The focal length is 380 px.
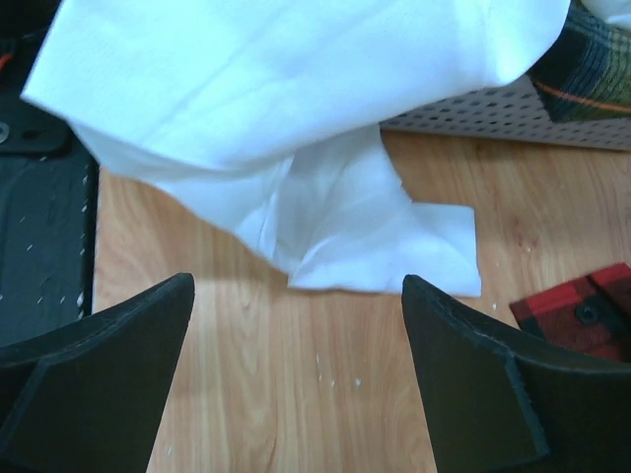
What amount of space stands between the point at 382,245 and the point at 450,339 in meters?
0.122

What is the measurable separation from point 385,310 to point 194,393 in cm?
11.6

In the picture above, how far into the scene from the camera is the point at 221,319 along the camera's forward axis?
21.2 cm

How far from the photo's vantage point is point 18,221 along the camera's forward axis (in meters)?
0.208

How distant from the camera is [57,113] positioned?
0.109 metres

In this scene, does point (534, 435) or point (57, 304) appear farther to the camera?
point (57, 304)

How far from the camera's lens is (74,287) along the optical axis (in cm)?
20.3

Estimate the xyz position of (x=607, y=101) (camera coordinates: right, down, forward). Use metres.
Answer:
(0.118, -0.053, 0.151)

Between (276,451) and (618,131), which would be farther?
(618,131)

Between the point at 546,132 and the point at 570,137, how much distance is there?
2.3 cm

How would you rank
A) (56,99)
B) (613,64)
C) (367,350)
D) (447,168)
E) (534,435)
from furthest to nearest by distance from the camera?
(447,168), (367,350), (613,64), (56,99), (534,435)

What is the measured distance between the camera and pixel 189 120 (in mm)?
120

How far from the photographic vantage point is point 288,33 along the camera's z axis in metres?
0.108

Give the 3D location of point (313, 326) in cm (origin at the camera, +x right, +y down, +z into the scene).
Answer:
(0.0, 5.3, 21.9)

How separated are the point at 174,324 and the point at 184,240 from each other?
9.9 centimetres

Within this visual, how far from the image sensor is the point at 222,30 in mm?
108

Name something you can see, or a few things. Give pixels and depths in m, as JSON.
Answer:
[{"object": "table", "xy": [297, 395], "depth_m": 0.206}]

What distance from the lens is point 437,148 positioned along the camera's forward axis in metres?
0.274
